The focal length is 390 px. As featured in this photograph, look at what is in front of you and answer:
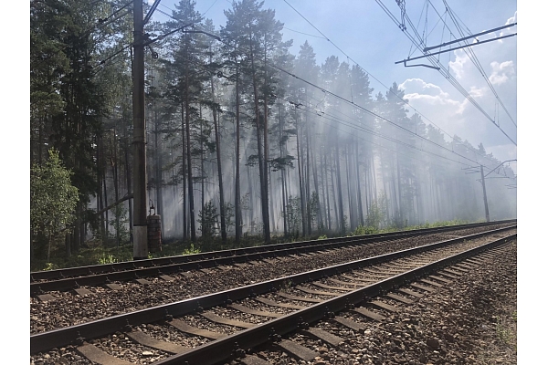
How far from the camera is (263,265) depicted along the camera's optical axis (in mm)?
9711

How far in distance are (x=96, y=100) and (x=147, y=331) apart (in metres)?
15.7

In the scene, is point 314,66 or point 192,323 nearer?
point 192,323

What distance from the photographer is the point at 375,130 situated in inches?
1319

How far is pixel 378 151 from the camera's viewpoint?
139ft

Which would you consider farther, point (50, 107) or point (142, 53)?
point (50, 107)

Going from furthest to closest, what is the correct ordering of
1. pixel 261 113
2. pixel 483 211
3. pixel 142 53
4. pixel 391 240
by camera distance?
pixel 483 211 > pixel 261 113 > pixel 391 240 > pixel 142 53

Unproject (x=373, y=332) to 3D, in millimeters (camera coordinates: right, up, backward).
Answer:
(1153, -1749, -4547)

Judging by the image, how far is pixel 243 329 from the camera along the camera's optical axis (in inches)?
177

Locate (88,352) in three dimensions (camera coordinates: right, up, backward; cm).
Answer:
(-186, -171, -392)

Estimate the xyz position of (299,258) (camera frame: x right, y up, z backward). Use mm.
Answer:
(698, -2118, -10852)

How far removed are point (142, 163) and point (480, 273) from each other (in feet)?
29.1

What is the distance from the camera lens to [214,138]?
35.7 metres

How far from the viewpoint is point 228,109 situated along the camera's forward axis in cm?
2642

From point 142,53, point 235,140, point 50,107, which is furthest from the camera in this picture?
point 235,140

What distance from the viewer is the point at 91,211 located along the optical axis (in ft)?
60.6

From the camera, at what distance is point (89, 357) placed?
12.5ft

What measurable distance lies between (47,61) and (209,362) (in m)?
12.4

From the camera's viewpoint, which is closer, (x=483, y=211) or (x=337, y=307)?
(x=337, y=307)

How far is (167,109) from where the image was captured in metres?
25.8

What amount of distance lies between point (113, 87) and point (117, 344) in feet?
61.2

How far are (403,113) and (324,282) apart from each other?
87.8 feet

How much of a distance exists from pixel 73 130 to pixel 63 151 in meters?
1.13
